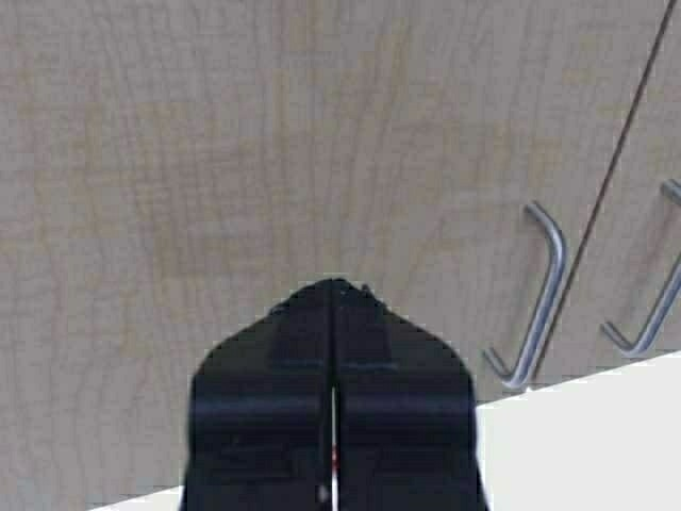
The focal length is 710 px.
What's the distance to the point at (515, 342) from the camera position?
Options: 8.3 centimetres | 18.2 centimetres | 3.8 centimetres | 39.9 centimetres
39.9 centimetres
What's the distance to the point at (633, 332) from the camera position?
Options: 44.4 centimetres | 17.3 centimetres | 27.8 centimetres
44.4 centimetres
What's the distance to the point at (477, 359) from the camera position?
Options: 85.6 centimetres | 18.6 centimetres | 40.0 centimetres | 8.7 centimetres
40.0 centimetres
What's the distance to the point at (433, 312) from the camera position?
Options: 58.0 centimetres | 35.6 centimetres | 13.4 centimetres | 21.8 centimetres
35.6 centimetres
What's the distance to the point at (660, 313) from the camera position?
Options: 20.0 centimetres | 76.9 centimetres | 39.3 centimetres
39.3 centimetres
